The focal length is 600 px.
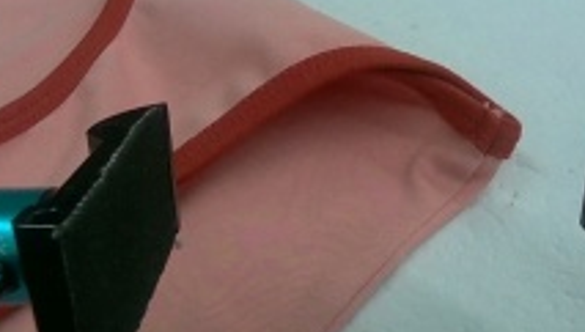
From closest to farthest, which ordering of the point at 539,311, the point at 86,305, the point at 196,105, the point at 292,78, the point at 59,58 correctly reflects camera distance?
the point at 86,305 → the point at 539,311 → the point at 292,78 → the point at 196,105 → the point at 59,58

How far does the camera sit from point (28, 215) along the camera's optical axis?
2.88 inches

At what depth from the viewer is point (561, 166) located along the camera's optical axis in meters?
0.16

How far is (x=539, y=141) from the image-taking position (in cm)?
16.3

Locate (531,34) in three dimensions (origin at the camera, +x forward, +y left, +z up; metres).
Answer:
(0.196, -0.081, 0.045)

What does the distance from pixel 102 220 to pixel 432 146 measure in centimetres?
10.6

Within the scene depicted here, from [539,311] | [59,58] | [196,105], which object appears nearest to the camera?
[539,311]

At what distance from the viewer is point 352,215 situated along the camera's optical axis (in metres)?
0.15

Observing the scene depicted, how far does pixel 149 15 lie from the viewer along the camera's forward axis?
20.8 cm

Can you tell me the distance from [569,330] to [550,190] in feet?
0.13

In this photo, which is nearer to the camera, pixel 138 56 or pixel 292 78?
pixel 292 78

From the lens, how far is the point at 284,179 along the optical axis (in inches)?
6.37

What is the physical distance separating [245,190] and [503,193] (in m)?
0.07

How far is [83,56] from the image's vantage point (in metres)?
0.20

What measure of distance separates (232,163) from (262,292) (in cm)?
4.1

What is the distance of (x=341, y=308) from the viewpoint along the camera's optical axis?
0.14 m

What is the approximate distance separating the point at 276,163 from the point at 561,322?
0.08 m

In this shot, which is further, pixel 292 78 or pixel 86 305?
pixel 292 78

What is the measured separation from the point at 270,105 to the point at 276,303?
0.05m

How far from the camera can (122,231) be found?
0.282 feet

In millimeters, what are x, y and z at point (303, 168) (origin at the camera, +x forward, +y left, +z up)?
(164, -3, -1)

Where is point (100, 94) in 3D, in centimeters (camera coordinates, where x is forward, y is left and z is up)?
(18.8, 6.0, 2.2)
